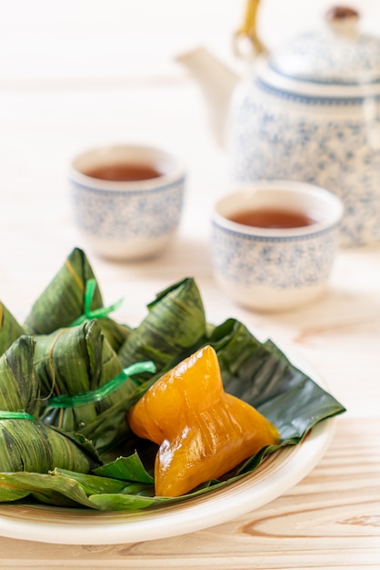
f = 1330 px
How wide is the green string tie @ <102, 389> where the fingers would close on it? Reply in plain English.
Around 0.5 cm across.

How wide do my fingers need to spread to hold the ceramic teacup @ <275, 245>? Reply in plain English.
Approximately 7.6 cm.

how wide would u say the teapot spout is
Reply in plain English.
The teapot spout: about 2.5 cm.

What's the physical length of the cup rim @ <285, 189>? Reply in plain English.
around 7.5 cm

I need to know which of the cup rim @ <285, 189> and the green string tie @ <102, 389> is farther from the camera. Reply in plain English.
The farther one is the cup rim.

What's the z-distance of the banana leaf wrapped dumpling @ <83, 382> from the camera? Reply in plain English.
It's 59.5 cm away.

